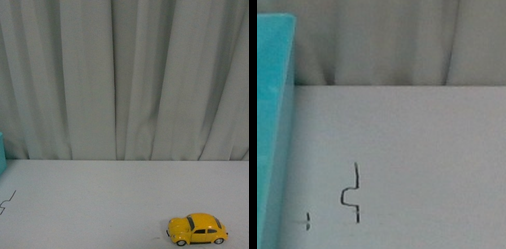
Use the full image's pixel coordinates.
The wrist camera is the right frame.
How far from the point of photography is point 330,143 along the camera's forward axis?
51.0 cm

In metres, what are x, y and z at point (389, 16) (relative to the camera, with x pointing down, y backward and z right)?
(-0.112, -0.528, 0.009)

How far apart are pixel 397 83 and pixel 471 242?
0.225 metres

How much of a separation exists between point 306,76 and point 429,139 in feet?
0.528

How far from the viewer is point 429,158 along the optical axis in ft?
1.628

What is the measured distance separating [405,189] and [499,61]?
0.199 meters

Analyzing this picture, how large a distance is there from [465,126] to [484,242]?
14.5cm

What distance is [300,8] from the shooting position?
1.726 ft

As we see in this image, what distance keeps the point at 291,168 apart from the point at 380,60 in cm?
16.3

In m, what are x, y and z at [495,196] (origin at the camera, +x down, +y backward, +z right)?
(0.062, -0.463, 0.099)

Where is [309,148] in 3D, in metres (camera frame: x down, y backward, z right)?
(0.022, -0.502, -0.069)

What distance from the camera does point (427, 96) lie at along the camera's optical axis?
576 millimetres

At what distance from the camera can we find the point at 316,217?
1.432 ft

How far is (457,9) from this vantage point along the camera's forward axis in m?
0.532

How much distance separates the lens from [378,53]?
0.561 metres

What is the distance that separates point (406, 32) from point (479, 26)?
7.6 centimetres

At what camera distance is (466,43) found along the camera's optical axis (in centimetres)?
55.3

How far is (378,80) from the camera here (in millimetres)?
587
